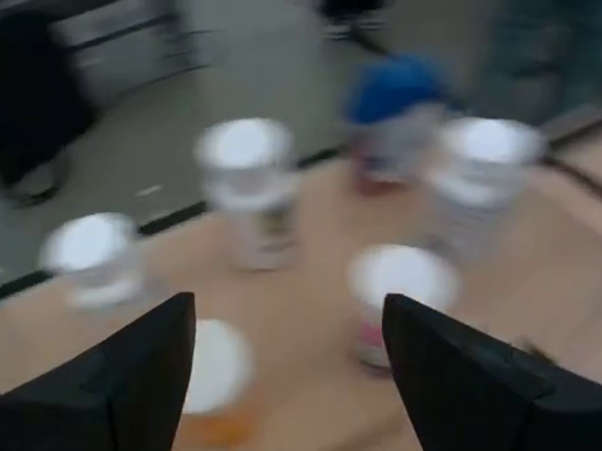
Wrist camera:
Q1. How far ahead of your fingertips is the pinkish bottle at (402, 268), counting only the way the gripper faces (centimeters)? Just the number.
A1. 8.4

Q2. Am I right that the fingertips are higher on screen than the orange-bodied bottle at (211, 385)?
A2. yes

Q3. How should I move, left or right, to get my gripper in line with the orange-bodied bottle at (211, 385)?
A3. left

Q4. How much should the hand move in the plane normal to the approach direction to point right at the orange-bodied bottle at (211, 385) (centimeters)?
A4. left by 3.0, then down by 6.6

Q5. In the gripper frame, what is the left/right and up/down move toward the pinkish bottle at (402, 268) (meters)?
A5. right by 0.056, then down by 0.023

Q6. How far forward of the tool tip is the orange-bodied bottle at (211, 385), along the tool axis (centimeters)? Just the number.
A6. 5.6

